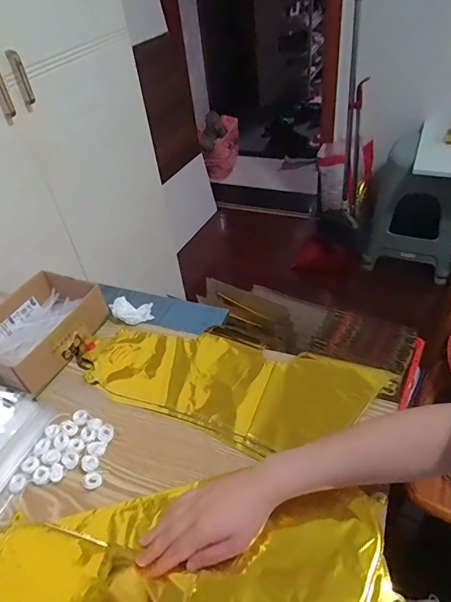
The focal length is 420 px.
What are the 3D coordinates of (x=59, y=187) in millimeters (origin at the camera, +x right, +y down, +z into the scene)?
(-553, -378, 1403)

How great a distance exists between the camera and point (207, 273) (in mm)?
2236

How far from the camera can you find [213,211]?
101.51 inches

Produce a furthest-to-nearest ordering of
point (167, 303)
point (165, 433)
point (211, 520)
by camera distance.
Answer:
point (167, 303) > point (165, 433) > point (211, 520)

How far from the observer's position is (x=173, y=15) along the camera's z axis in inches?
92.00

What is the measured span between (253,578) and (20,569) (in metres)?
0.242

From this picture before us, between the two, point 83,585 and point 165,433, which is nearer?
point 83,585

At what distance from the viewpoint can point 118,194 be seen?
1.492m

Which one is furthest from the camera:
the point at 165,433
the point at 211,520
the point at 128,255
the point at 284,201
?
the point at 284,201

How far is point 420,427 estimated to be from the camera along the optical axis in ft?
1.400

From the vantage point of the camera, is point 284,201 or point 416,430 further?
point 284,201

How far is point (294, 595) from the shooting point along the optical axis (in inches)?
15.81

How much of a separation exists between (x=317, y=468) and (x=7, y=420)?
0.404 meters

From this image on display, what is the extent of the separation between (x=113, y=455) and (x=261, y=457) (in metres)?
0.183

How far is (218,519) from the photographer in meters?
0.414

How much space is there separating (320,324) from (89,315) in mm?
558

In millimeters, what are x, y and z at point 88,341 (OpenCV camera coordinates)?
(-214, 63, 658)

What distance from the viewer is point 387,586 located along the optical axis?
1.315ft

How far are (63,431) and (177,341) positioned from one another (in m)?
0.201

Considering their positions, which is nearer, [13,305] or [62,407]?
[62,407]

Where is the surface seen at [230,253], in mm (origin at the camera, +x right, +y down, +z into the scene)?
(27, -255, 2252)

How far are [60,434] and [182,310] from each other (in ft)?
0.961

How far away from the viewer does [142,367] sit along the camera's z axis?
0.619m
